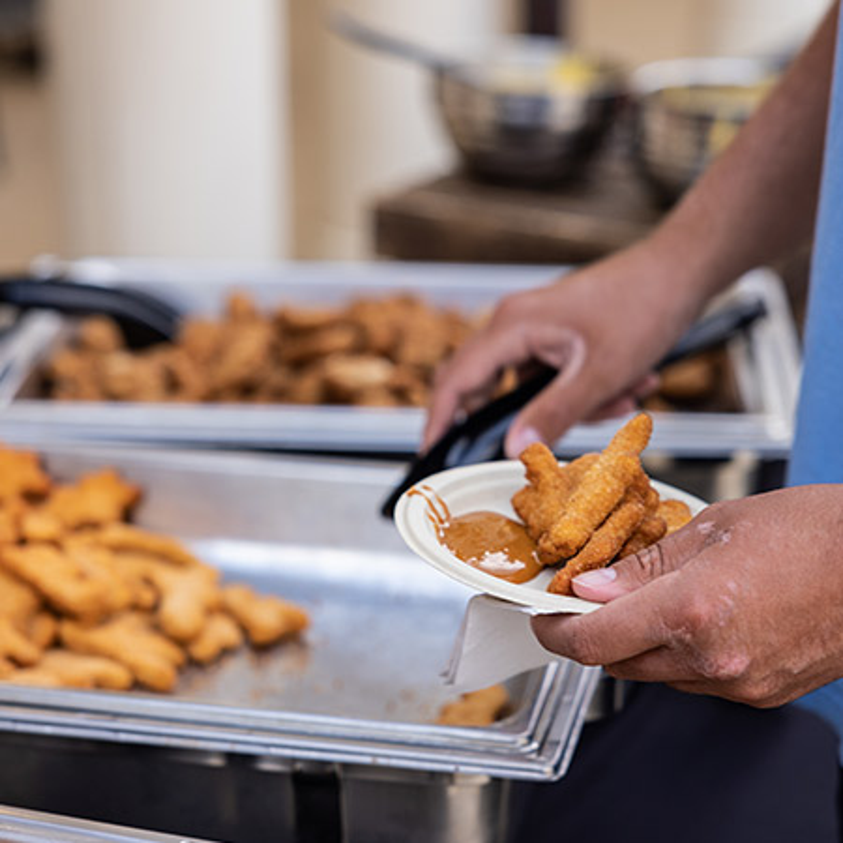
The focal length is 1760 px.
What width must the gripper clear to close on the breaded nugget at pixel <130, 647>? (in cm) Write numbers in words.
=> three centimetres
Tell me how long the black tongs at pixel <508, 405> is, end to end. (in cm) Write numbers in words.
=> twenty-four centimetres
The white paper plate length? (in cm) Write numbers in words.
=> fifteen centimetres
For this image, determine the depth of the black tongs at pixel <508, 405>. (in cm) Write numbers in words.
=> ninety-eight centimetres
